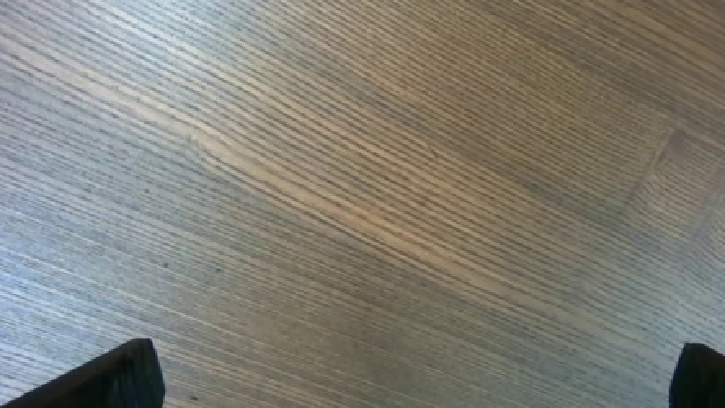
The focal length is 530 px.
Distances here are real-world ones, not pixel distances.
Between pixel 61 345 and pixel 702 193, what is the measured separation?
265 mm

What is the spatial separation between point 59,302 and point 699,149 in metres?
0.26

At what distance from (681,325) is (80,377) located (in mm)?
228

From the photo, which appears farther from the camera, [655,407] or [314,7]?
[655,407]

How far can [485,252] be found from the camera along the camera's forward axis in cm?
21.2

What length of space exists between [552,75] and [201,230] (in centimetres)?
14.8

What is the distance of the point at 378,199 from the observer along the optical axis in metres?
0.21

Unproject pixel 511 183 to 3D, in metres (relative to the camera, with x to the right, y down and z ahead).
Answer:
(0.060, -0.008, 0.207)

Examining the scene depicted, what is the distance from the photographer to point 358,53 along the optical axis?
197mm

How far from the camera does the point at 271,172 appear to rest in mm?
206

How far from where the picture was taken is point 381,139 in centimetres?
20.3

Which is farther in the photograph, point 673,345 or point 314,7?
point 673,345

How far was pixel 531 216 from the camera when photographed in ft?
0.69

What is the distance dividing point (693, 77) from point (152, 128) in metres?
0.21

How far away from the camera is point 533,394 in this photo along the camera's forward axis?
0.739ft

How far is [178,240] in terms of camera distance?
0.694ft

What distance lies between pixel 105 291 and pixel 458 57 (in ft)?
0.53

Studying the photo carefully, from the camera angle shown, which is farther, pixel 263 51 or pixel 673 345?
pixel 673 345

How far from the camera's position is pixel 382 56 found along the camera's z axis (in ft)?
0.65

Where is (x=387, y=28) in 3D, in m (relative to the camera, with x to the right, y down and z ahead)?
(0.010, -0.065, 0.195)

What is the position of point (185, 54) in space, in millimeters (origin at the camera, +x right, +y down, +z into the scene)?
(-63, -54, 197)
